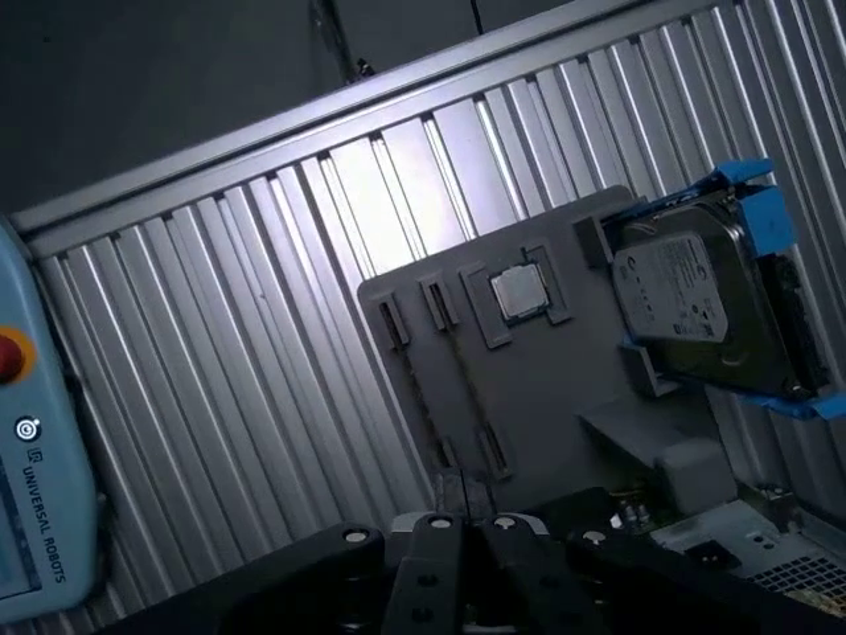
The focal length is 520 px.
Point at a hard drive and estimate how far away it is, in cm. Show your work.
Pixel: (715, 310)
Opposite edges: (683, 200), (737, 388)
Size in pixels = √((737 − 683)² + (388 − 200)²) = 196 px
True size ≈ 10.1 cm
Depth = focal length × true size ÷ size in pixels = 520 × 10.1 ÷ 196 = 26.8 cm
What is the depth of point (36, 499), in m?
0.337
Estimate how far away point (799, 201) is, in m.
0.378
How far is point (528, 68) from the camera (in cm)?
36.9
